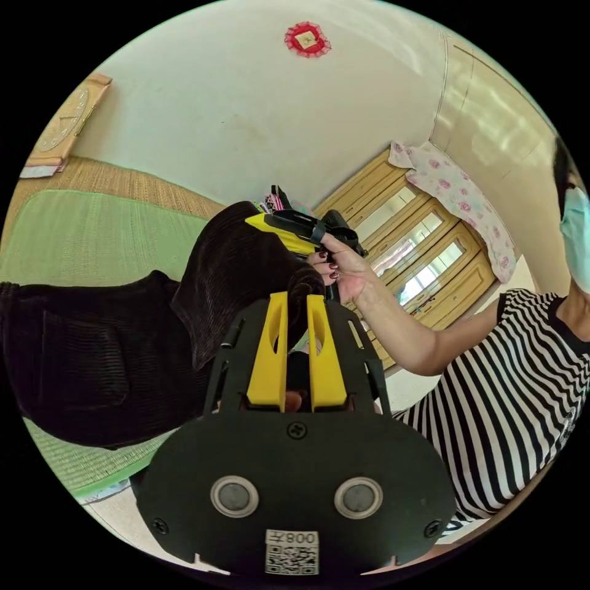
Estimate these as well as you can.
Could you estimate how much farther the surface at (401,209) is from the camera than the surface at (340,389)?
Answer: ~1.80 m
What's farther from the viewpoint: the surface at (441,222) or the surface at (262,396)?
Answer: the surface at (441,222)
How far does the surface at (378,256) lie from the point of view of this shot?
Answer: ~2.06 m
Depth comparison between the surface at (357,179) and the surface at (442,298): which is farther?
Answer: the surface at (357,179)
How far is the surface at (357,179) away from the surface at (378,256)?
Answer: ~1.18 m
